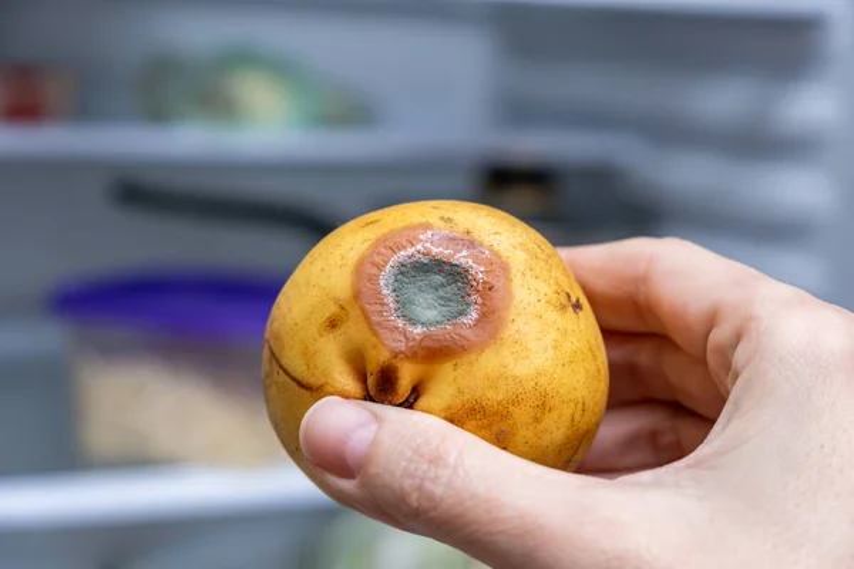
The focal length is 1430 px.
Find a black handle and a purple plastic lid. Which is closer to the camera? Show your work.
Black handle: at (217, 208), depth ~ 93.7 cm
Purple plastic lid: at (175, 302), depth ~ 82.1 cm
Depths: 82.1 < 93.7
Closer to the camera: purple plastic lid
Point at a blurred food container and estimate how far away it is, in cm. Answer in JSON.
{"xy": [170, 369], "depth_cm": 81.4}
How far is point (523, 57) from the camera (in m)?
1.16
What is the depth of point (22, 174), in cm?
103.3
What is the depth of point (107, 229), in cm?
105.8
